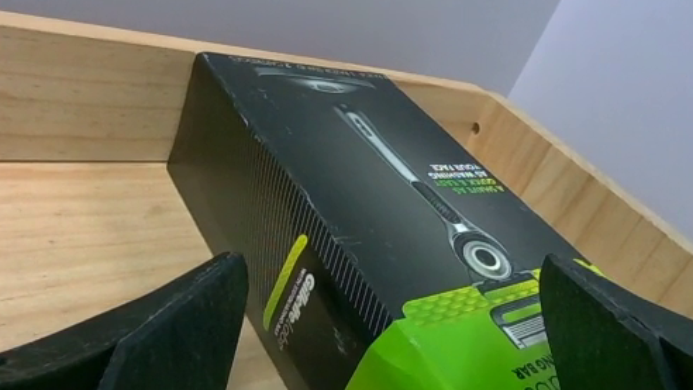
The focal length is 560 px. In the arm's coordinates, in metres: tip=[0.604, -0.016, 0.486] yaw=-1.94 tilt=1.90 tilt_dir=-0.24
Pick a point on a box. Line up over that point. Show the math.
Box: pixel (393, 258)
Spot straight below the gripper: (379, 259)
Error right in the picture ≈ 0.003 m
Error up in the picture ≈ 0.002 m
Picture right, in the arm's axes = (cos(yaw), sin(yaw)) = (cos(-1.94), sin(-1.94)) = (-0.361, -0.933)
Picture up, in the arm's axes = (-sin(yaw), cos(yaw)) = (0.933, -0.361)
Move = error right × picture right + error up × picture up = 0.003 × (-0.361, -0.933) + 0.002 × (0.933, -0.361) = (0.001, -0.004) m
Target = tip + move = (0.604, -0.016) + (0.001, -0.004) = (0.605, -0.020) m
Distance to move = √(0.001² + (-0.004)²) = 0.004 m
Lined up already (within 0.02 m)? 0.004 < 0.02, so yes
